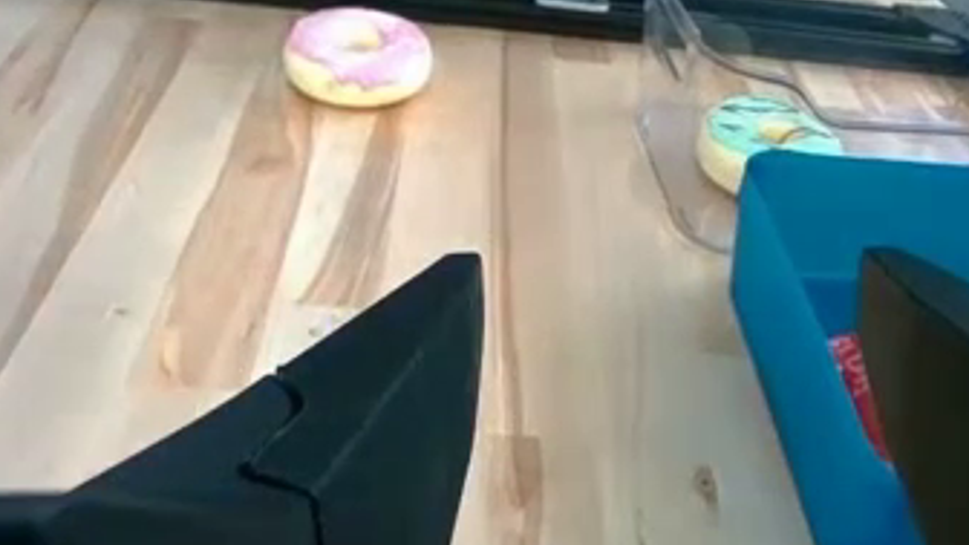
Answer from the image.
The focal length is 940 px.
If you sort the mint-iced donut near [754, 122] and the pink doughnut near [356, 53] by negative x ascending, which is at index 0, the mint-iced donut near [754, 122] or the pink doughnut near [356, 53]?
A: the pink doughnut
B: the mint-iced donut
B
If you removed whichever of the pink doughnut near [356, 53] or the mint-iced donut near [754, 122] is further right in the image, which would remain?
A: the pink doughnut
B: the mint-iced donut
A
